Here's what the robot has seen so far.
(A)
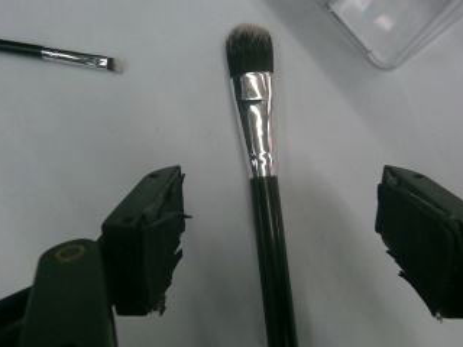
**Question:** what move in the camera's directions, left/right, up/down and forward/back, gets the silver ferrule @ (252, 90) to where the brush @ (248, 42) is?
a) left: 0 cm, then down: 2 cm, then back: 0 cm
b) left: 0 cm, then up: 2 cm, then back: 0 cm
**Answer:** b

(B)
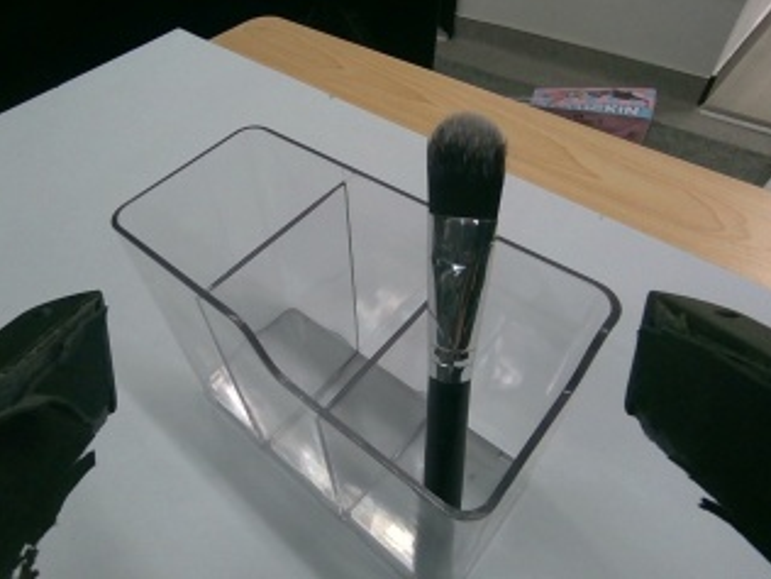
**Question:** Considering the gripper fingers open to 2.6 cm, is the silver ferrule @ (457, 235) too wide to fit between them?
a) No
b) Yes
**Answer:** a

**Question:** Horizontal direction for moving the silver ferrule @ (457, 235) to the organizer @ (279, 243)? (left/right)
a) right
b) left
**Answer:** b

